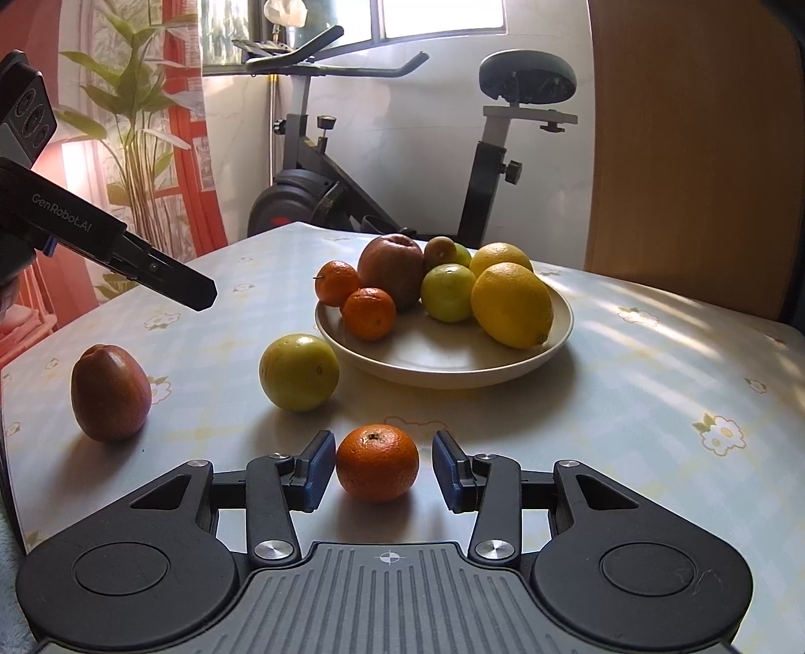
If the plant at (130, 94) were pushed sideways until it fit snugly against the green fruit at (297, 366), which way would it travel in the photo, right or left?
right
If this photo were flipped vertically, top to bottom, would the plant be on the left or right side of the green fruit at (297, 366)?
left
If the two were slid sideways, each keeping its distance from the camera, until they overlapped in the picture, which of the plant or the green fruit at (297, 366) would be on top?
the green fruit
